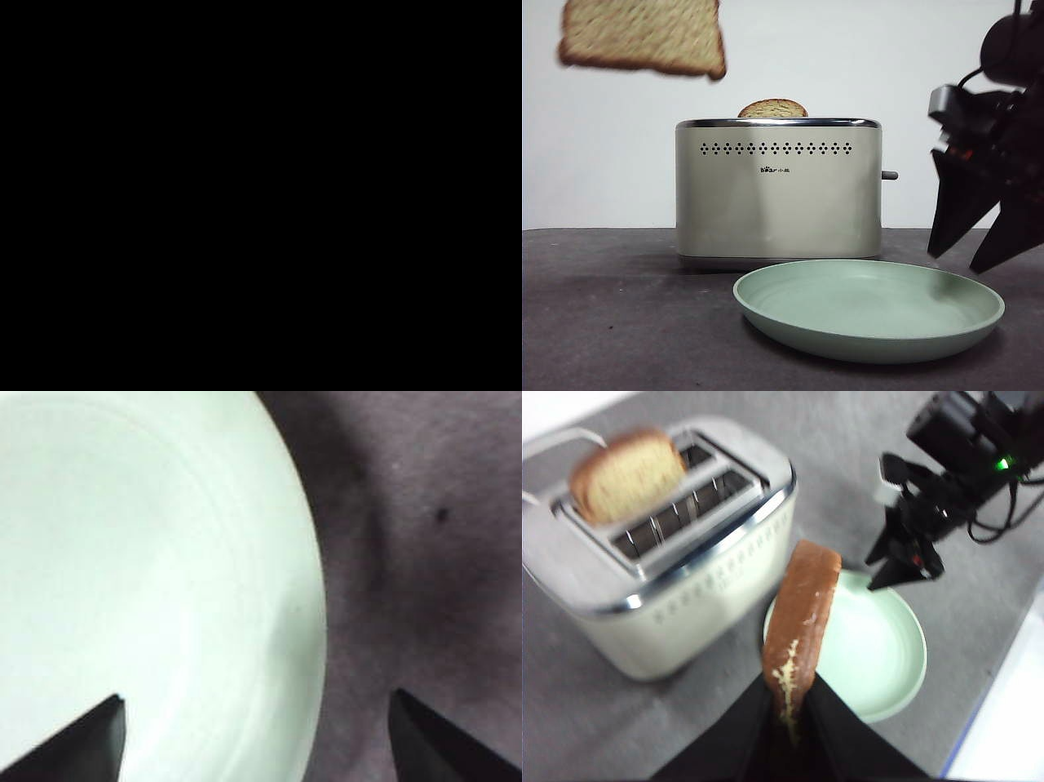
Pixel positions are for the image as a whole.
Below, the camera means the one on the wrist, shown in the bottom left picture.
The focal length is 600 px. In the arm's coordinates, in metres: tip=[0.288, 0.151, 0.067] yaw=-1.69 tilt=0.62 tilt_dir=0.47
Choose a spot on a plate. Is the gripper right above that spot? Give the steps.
Plate: at (73, 557)
Where the gripper would land: (293, 702)
Gap right in the picture ≈ -0.074 m
Gap up in the picture ≈ 0.039 m
Picture right, in the arm's axes = (cos(yaw), sin(yaw)) = (cos(-1.69), sin(-1.69)) = (-0.119, -0.993)
Picture up, in the arm's axes = (-sin(yaw), cos(yaw)) = (0.993, -0.119)
Move = gap right × picture right + gap up × picture up = -0.074 × (-0.119, -0.993) + 0.039 × (0.993, -0.119) = (0.048, 0.069) m
New position = tip + move = (0.288, 0.151) + (0.048, 0.069) = (0.336, 0.220) m
Distance to move = √(0.048² + 0.069²) = 0.084 m
Lined up (within 0.02 m)? 0.084 ≥ 0.02, so no
